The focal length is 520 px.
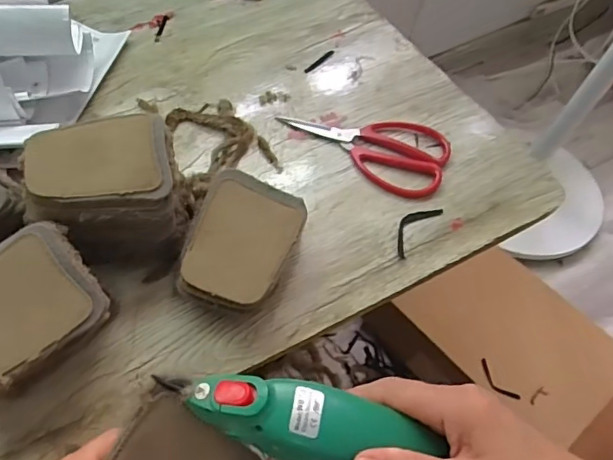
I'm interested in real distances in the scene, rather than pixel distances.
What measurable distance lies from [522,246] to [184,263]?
1.00m

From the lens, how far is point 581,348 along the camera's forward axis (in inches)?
39.78

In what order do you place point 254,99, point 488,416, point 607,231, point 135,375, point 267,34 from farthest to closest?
point 607,231
point 267,34
point 254,99
point 135,375
point 488,416

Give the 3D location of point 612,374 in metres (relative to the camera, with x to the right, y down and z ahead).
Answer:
(0.499, 0.242, 1.001)

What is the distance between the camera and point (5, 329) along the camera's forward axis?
14.34 inches

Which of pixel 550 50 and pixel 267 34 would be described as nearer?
pixel 267 34

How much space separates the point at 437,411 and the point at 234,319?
229 mm

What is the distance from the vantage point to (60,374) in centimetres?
43.8

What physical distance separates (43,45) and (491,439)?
0.57 meters

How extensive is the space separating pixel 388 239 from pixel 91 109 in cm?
38.6

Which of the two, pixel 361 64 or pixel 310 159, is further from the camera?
pixel 361 64

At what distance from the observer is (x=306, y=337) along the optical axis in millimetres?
489

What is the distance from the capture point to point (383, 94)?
0.68 metres

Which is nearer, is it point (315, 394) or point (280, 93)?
point (315, 394)

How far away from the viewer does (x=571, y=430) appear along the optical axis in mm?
948

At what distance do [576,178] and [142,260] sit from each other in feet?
3.53

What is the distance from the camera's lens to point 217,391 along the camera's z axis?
293mm

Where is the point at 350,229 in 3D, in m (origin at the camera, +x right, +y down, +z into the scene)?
(0.041, -0.001, 0.564)

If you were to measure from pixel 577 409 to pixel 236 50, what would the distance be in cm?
79.9

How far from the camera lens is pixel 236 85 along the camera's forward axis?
0.66 m

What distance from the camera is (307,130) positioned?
625 mm

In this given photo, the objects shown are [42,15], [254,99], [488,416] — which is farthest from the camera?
[254,99]

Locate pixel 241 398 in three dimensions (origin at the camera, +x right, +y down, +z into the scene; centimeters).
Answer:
(-3.7, 9.2, 28.7)
